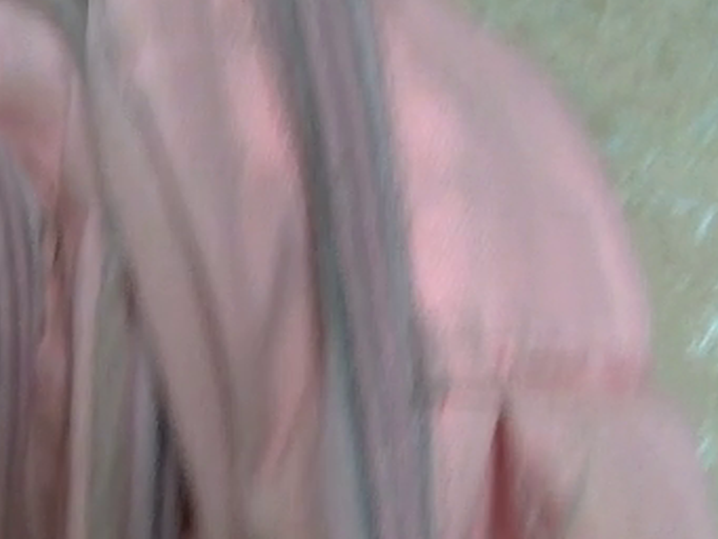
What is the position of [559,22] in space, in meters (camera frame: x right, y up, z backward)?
(0.063, 0.078, -0.275)

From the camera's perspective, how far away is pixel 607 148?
0.851ft

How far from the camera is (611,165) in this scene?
10.15 inches

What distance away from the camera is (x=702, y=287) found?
24.1 centimetres

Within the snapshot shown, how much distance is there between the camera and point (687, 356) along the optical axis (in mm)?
236

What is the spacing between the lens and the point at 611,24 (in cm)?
27.2

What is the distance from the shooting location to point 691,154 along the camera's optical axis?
25.4 cm

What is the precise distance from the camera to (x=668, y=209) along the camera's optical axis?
250 millimetres

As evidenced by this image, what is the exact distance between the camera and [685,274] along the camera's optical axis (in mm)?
243

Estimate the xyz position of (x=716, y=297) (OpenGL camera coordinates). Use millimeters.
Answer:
(101, -8, -240)

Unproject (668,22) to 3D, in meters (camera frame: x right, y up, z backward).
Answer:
(0.094, 0.075, -0.268)

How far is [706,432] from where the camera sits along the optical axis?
229 mm
